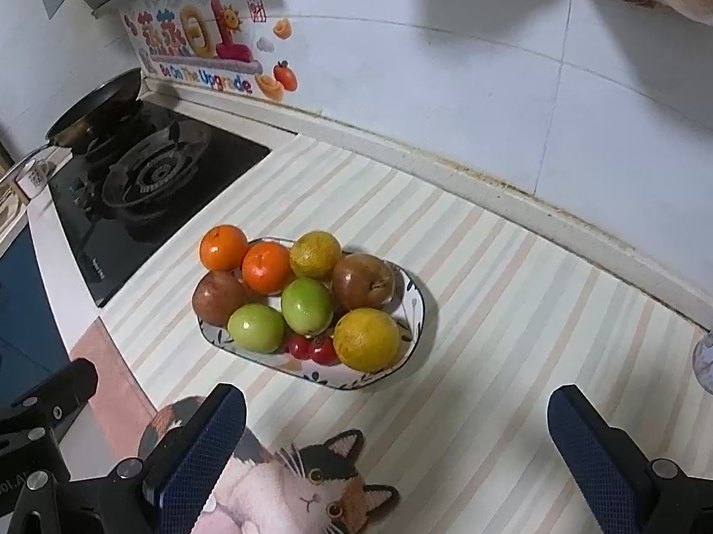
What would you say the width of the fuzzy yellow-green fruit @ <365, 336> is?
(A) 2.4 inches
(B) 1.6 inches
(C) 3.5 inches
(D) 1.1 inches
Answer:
(A) 2.4 inches
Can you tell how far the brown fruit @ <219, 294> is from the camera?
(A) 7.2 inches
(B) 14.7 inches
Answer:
(B) 14.7 inches
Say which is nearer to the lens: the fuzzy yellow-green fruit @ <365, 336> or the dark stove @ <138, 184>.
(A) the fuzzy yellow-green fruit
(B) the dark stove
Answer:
(A) the fuzzy yellow-green fruit
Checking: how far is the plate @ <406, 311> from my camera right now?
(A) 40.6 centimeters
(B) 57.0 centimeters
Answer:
(A) 40.6 centimeters
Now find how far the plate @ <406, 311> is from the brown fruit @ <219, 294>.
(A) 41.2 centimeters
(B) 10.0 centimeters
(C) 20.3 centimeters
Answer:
(C) 20.3 centimeters
